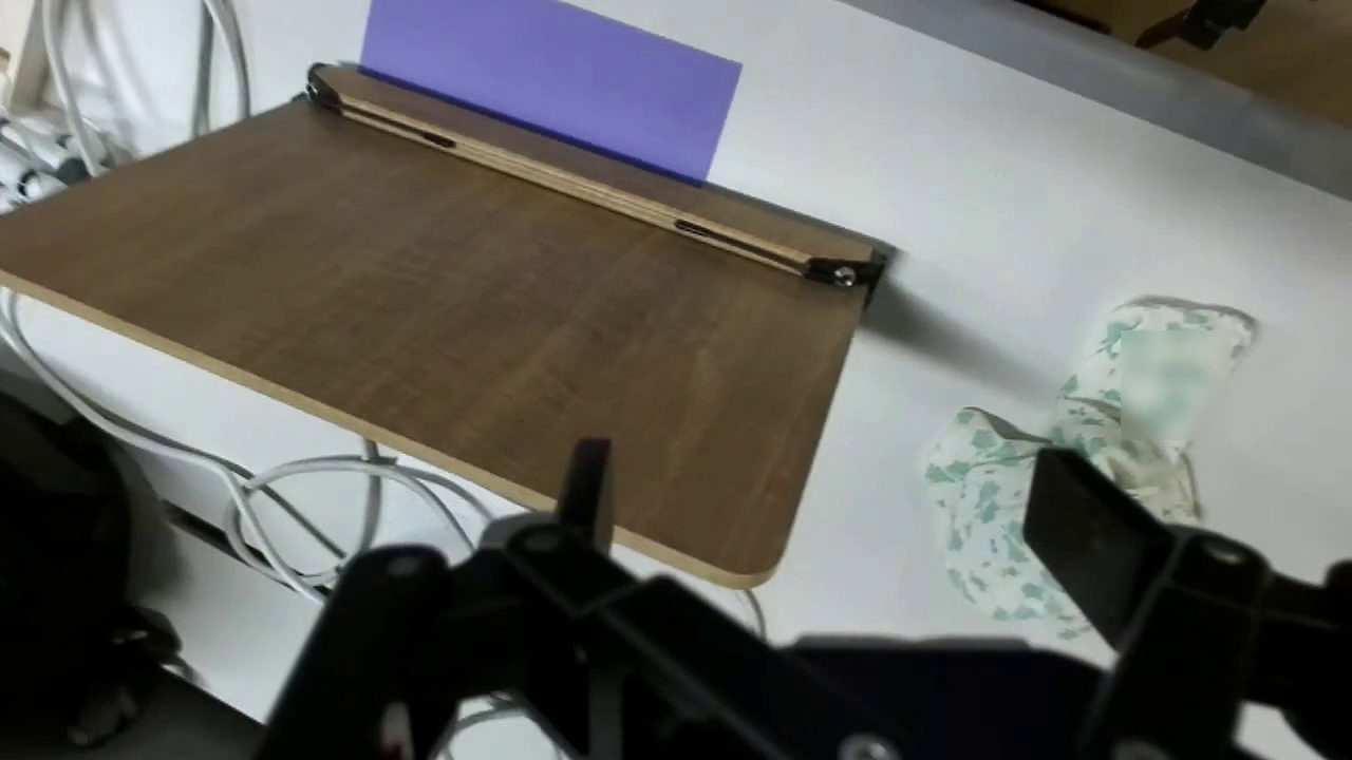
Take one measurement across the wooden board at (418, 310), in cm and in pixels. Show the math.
Actual size ≈ 39.4 cm
Opposite edges: (63, 192), (816, 444)
Size in pixels = √((816 − 63)² + (444 − 192)²) = 794 px
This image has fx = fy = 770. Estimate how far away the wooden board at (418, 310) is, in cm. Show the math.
Distance from the camera = focal length × actual size ÷ size in pixels = 770 × 39.4 ÷ 794 = 38.2 cm
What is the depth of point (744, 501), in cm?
31.7
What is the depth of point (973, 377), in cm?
49.6
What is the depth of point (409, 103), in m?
0.52
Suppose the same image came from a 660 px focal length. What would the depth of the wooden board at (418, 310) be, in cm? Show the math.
Distance from the camera = focal length × actual size ÷ size in pixels = 660 × 39.4 ÷ 794 = 32.8 cm
